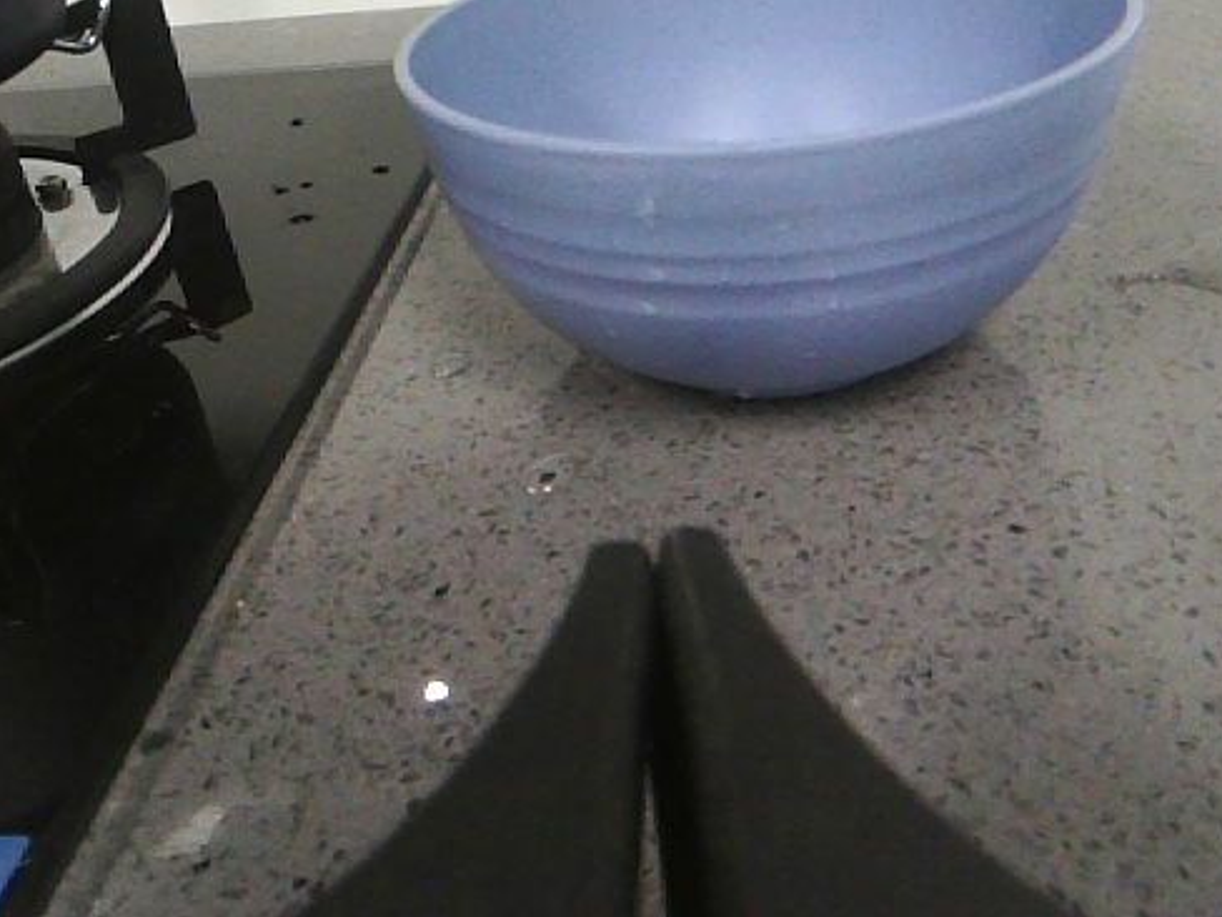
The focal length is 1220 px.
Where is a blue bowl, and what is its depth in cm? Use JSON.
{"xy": [765, 154], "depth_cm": 19.0}
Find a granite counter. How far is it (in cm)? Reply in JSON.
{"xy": [1158, 519], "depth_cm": 21.7}
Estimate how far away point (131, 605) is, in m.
0.214
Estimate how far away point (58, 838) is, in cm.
17.2
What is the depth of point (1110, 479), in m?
0.227
